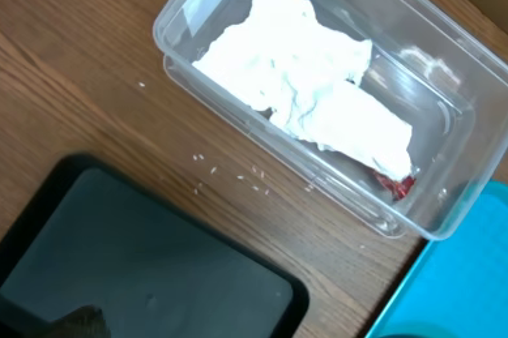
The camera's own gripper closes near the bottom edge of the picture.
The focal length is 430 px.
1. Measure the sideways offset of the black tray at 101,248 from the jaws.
Left 20.9cm
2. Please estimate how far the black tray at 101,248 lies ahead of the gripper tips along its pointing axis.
27.0cm
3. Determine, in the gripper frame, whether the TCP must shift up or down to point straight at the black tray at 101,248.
Down
